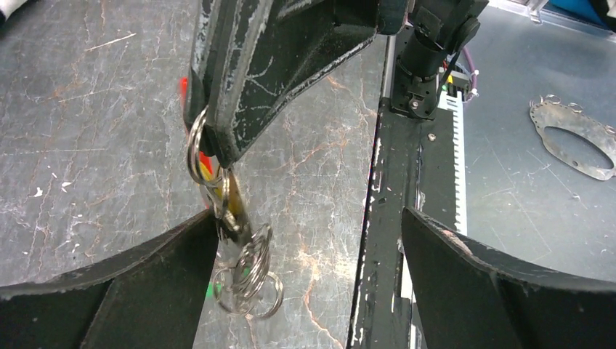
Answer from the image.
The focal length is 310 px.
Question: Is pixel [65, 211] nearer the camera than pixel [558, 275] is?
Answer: no

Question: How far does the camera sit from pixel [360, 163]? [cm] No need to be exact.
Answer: 41 cm

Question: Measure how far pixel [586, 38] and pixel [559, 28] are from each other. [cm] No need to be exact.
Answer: 6 cm

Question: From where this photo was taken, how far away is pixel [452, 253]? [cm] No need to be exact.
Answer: 9 cm

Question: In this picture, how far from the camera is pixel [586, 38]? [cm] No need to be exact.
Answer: 64 cm

